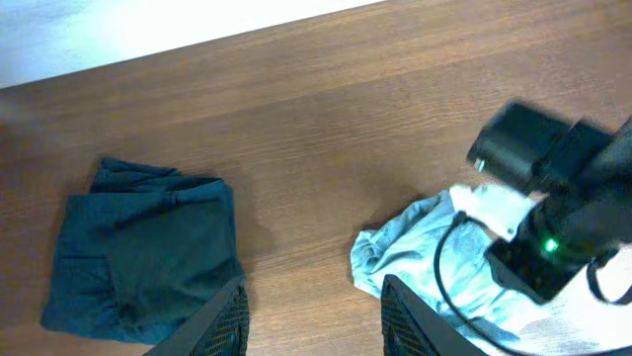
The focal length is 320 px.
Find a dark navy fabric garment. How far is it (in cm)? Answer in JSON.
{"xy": [145, 262], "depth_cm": 42.8}
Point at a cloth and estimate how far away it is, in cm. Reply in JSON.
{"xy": [391, 250], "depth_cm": 45.0}
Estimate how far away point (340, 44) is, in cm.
55.8
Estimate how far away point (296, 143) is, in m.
0.526
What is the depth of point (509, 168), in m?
0.243
